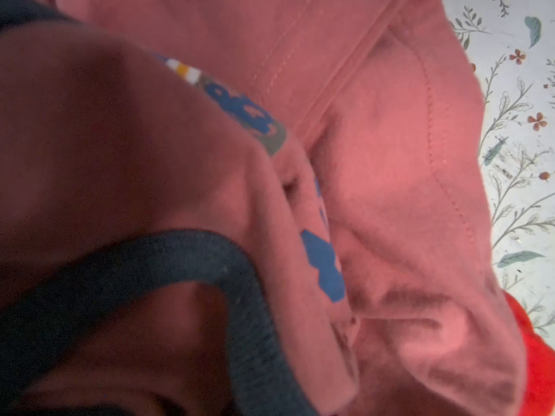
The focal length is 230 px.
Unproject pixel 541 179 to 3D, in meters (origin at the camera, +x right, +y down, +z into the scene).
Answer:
(0.206, -0.021, 0.174)

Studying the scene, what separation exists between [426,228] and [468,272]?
0.018 metres

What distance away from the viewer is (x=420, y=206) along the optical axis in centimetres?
7.5

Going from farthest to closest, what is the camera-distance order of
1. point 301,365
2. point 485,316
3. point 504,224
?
1. point 504,224
2. point 485,316
3. point 301,365

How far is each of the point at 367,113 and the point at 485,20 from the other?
0.756ft

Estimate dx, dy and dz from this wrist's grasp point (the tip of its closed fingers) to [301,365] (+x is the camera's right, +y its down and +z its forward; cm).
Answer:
(0.2, -2.1, -4.8)

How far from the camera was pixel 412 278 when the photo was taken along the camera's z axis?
75 mm

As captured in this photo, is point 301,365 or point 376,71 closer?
point 301,365

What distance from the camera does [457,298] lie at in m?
0.071

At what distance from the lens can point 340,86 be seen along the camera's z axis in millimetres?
72

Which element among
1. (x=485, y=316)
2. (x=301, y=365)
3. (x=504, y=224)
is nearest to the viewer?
(x=301, y=365)

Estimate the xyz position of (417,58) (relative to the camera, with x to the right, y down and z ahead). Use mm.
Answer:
(46, -46, 74)

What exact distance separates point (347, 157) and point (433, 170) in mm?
32

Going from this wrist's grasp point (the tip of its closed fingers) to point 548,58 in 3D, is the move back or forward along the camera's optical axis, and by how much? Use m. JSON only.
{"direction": "forward", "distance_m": 0.091}

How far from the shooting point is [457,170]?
0.258 ft

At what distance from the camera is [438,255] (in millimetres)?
71

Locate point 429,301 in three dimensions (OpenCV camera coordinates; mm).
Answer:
(49, 28, 74)

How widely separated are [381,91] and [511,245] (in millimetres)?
184

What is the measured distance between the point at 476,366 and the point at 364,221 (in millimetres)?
59

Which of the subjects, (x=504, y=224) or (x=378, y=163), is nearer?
(x=378, y=163)

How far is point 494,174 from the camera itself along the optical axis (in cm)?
17.7

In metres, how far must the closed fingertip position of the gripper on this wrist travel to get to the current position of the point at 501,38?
0.282

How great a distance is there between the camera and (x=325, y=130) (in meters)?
0.074

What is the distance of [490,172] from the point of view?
0.583 ft

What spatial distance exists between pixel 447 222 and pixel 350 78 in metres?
0.054

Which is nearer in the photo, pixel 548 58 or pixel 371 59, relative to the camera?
pixel 371 59
